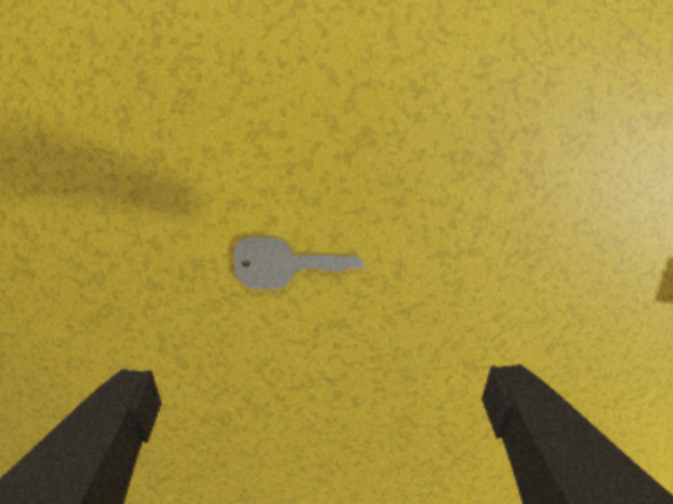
| left-right and up-down from the gripper axis to the point at (366, 247) | Right by 0.021 meters, up by 0.003 meters. |
| fingertip approach offset of the key | 0.085 meters. |
| left or right from the gripper to the key | Left. |
